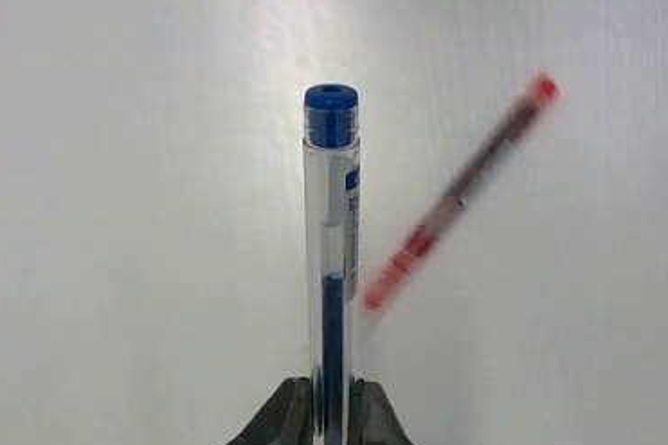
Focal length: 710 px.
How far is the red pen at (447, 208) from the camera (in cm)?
28.3
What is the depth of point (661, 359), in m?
0.290
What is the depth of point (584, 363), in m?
0.289
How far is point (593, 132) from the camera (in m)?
0.282
